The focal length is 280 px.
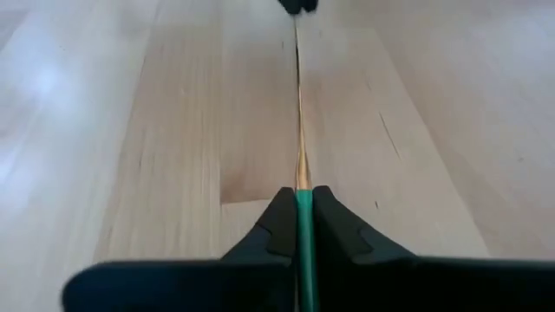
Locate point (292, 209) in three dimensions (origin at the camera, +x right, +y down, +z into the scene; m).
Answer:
(0.005, 0.016, 0.084)

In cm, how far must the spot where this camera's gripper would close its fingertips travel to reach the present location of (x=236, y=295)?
7.6

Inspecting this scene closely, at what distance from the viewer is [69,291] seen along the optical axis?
3.5 cm

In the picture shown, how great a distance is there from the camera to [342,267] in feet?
0.216

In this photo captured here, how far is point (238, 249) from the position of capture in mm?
62

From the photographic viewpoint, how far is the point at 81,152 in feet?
0.458

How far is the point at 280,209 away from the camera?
0.273 ft

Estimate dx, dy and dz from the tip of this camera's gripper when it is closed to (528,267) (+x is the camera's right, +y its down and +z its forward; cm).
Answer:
(2.1, -0.5, -7.4)

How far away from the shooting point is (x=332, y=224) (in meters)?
0.075

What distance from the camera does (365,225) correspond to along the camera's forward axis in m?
0.075

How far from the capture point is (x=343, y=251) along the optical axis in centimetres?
6.5

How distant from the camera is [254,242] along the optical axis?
6.5cm

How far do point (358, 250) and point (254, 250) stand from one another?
2.3 centimetres

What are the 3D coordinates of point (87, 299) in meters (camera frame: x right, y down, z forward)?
(-0.023, 0.018, 0.035)

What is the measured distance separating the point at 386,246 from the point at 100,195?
12.5cm

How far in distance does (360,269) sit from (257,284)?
0.030m

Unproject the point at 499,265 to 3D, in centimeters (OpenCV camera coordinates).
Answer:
(2.8, 1.4, 3.5)
